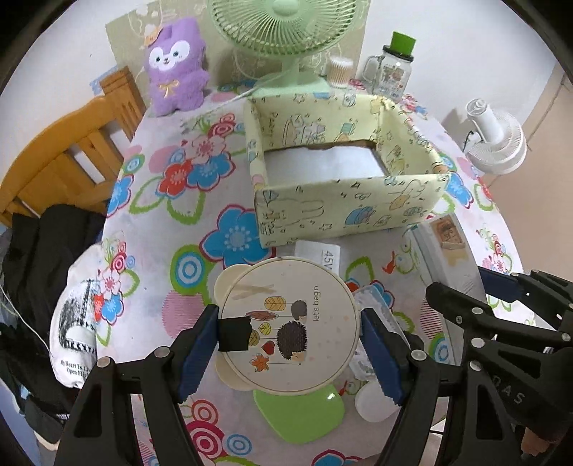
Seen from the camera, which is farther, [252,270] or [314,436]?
[314,436]

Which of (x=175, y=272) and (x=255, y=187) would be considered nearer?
(x=255, y=187)

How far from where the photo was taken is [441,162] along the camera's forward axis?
0.579 feet

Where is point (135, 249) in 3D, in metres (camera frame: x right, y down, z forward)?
(-0.198, -0.001, 0.234)

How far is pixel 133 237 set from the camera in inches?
9.46

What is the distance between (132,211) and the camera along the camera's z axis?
257mm

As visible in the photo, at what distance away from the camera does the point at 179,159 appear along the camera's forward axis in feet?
0.968

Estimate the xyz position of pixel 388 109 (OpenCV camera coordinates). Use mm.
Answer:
(133, -188, 228)

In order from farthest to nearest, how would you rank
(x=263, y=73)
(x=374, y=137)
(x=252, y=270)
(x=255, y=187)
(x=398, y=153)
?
(x=263, y=73), (x=374, y=137), (x=398, y=153), (x=255, y=187), (x=252, y=270)

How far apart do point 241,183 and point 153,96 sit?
320 millimetres

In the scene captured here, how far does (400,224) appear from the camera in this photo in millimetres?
236

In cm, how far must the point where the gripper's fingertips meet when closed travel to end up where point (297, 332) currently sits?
2.9

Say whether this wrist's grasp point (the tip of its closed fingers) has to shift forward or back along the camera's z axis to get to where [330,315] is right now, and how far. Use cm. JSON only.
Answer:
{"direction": "back", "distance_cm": 2.5}

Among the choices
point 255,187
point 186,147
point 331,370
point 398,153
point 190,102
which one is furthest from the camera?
point 190,102

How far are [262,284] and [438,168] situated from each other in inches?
8.23

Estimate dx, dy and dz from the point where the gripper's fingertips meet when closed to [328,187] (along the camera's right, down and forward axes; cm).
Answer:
(2.9, -8.1, 2.5)

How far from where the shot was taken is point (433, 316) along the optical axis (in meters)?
0.210

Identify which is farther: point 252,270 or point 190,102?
point 190,102

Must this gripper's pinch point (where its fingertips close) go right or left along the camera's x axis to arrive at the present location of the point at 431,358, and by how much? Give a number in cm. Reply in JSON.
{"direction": "right", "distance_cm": 5.5}

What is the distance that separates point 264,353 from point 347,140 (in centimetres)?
29.3

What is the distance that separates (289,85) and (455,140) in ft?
2.738

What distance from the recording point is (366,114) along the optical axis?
24.4cm

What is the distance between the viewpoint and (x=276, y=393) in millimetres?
91

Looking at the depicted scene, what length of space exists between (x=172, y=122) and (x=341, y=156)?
1.104 feet

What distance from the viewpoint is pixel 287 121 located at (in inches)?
9.35

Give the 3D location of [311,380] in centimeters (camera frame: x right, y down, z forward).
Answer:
(1.1, 6.3, 9.3)

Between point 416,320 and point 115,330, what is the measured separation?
35.4 centimetres
